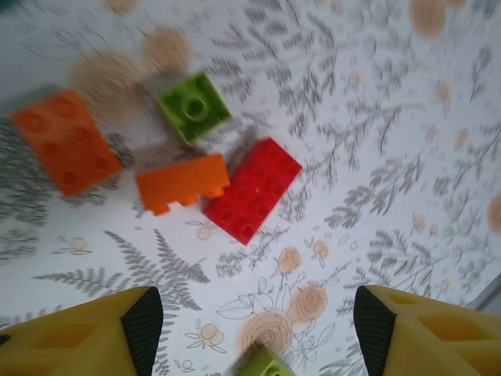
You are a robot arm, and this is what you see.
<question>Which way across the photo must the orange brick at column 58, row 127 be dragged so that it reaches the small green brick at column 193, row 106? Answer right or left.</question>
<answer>Right.</answer>
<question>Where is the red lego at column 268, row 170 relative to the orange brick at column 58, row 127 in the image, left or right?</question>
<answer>Right.</answer>
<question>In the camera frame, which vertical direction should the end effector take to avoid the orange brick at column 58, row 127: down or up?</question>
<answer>Down.</answer>
